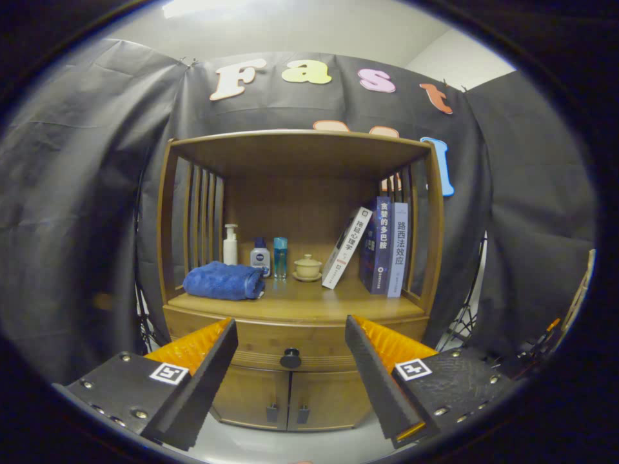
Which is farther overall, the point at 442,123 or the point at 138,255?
the point at 442,123

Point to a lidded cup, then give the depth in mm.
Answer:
(307,267), 579 mm

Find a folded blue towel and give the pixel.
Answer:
[223,281]

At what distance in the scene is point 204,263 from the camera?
530 millimetres

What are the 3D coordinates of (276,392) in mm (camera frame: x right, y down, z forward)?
(-59, 387, 315)

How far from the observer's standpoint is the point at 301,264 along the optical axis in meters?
0.582

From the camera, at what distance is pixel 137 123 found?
1.621ft

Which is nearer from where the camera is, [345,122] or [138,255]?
[138,255]

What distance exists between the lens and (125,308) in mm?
500

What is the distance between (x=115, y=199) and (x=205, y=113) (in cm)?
55.5

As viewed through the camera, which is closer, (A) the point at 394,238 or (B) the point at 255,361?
(B) the point at 255,361

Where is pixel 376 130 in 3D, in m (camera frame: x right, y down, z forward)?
(0.281, -0.478, 0.743)

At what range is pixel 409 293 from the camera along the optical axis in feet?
1.408

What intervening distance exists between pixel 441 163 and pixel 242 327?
1002 mm

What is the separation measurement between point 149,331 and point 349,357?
0.885 metres

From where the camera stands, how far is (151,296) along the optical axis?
62.4cm

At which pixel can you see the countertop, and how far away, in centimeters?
(300,301), 42.5 centimeters

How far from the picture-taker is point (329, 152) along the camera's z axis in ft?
1.442

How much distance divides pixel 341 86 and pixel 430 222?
2.712 feet

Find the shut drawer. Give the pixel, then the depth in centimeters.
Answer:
(290, 348), 31.3 centimeters

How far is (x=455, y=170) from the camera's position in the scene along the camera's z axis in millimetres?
769
